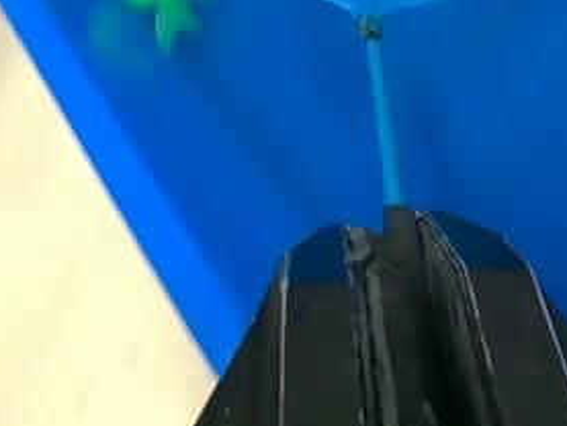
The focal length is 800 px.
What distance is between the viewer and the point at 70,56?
0.18m

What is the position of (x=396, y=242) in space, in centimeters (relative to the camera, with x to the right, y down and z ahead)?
(1.2, 0.3, 8.4)

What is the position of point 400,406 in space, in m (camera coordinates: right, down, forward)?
(0.009, 0.015, 0.063)

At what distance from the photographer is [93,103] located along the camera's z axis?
17.3 centimetres

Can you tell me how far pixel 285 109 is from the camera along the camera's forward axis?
0.21 meters

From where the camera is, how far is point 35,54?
18.5 cm

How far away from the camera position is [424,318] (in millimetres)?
72

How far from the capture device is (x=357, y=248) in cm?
8.0

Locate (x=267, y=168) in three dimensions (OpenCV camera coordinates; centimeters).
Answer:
(-0.4, -1.1, 20.3)

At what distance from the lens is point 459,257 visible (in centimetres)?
7.4

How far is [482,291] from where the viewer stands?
0.226 ft

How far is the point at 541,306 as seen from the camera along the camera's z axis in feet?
0.22
